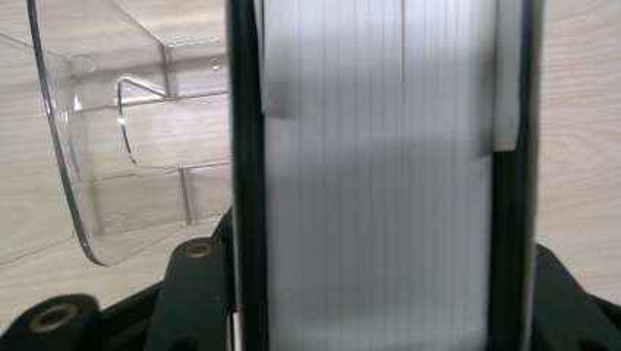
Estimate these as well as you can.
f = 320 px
Work out how far the surface at (393, 76) is from the camera's viewpoint. -> about 5.5 centimeters
Find the depth of the surface at (122, 63). -> about 24.5 centimeters
Checking: how far is the thick white book at (377, 176) from my camera right now? -> about 5.7 centimeters
how far away is the surface at (179, 139) from the camera in this shot -> about 25.2 centimeters
Depth estimate for the surface at (9, 123), please. -> about 24.0 centimeters
Does the surface at (586, 217) sit beyond the 50 centimeters mark from the camera? Return a boolean. -> false
